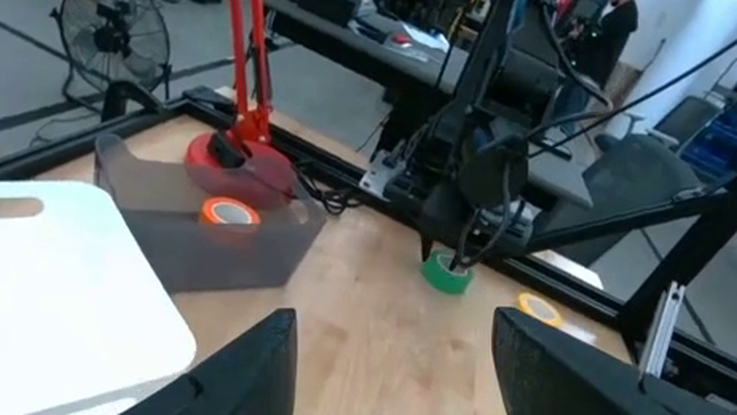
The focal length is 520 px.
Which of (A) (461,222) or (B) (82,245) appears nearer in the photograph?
(B) (82,245)

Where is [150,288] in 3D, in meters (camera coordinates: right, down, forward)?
(-0.143, 0.053, 0.329)

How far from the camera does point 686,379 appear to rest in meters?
0.753

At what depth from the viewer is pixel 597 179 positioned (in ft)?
5.170

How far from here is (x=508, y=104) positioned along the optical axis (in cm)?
54.8

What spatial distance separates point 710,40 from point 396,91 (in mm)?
4765

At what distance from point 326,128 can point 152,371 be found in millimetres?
3014

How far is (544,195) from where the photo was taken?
104.2 centimetres

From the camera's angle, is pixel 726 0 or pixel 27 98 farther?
pixel 726 0

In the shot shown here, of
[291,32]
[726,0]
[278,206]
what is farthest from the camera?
[726,0]

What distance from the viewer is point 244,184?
0.590 metres

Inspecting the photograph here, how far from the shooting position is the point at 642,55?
16.049ft

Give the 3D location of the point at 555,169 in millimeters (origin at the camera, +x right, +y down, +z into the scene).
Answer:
(397, -79, 1123)

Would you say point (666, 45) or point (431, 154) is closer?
point (431, 154)

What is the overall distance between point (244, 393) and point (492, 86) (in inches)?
20.41

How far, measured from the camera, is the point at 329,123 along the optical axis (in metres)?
3.321

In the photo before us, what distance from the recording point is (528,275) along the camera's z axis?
2.462 ft

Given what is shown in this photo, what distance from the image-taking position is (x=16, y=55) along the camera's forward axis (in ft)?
8.681

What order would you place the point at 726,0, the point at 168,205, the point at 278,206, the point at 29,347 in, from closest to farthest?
the point at 29,347, the point at 168,205, the point at 278,206, the point at 726,0

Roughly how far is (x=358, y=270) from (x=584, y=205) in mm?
606

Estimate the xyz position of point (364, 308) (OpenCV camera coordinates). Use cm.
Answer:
(-0.5, 10.8, 54.7)

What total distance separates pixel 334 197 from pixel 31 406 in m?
0.493

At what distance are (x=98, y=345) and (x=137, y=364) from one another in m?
0.027
